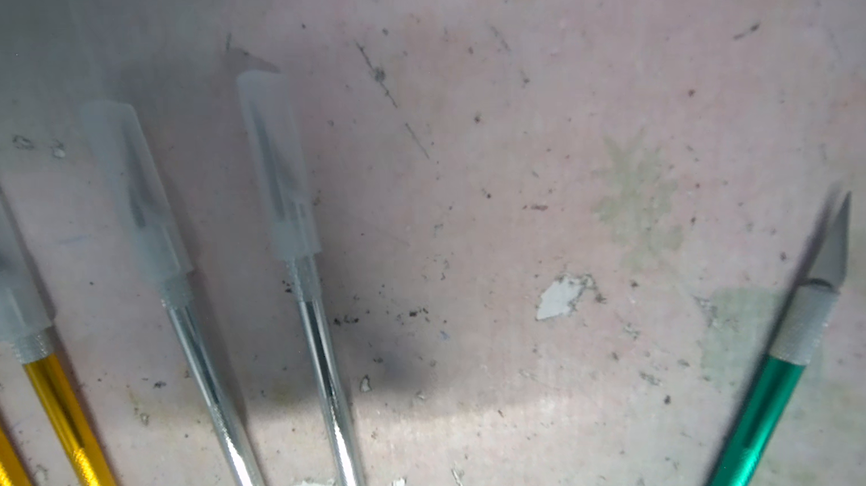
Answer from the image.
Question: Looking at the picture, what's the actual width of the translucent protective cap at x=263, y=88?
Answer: 1.2 centimetres

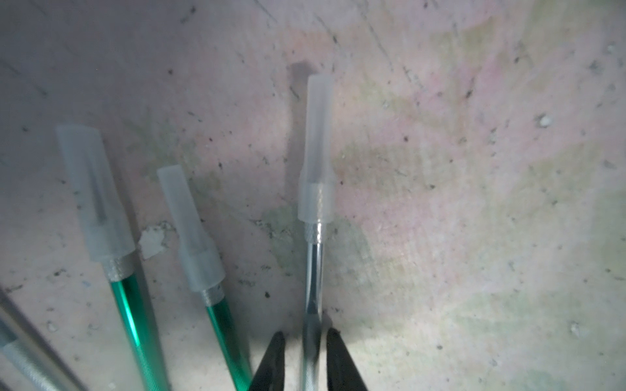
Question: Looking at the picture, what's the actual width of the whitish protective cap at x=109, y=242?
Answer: 1.4 centimetres

